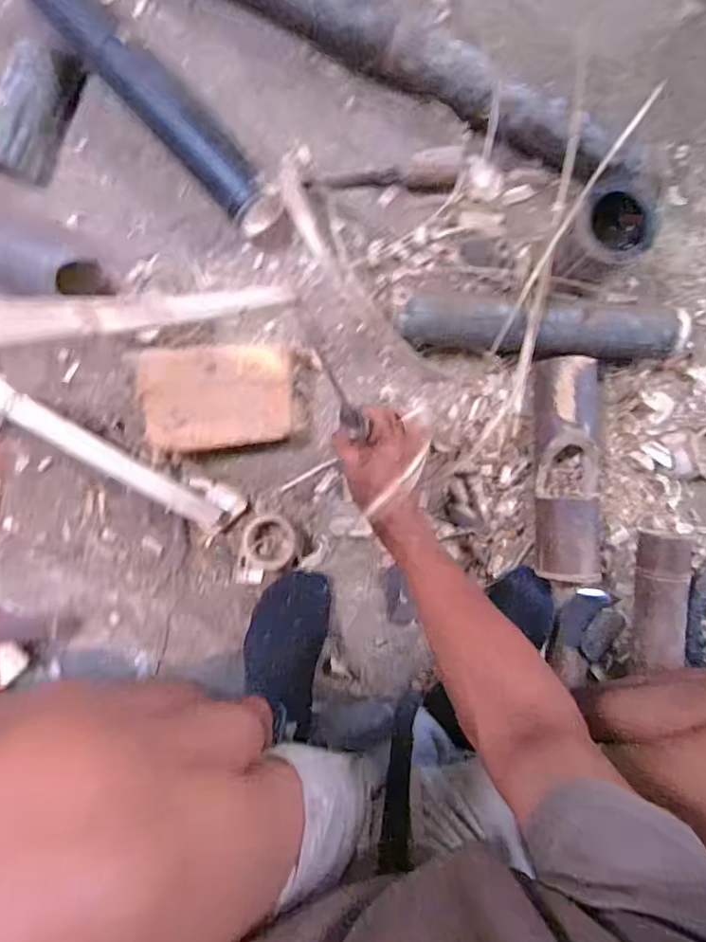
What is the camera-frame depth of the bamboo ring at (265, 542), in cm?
67.2
